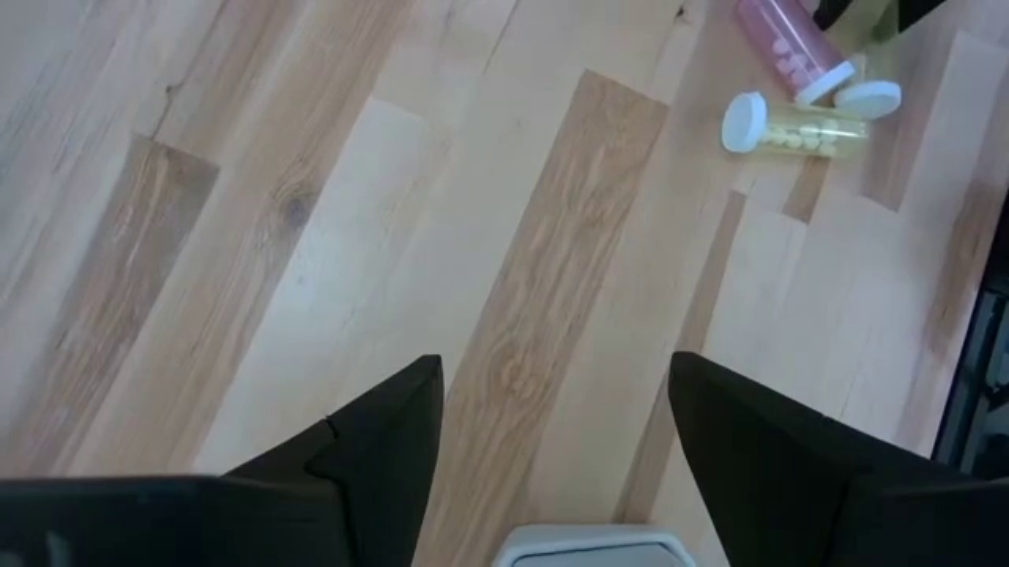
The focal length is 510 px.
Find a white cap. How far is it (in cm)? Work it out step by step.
Pixel: (744, 123)
Edges: (744, 93), (744, 151)
Size in the image = 151 − 93 = 58 px
Physical size ≈ 2.6 cm
Depth = focal length × physical size / size in the image = 510 × 2.6 / 58 = 22.9 cm
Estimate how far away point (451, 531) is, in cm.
22.3
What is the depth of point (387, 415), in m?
0.075
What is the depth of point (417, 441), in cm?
8.4
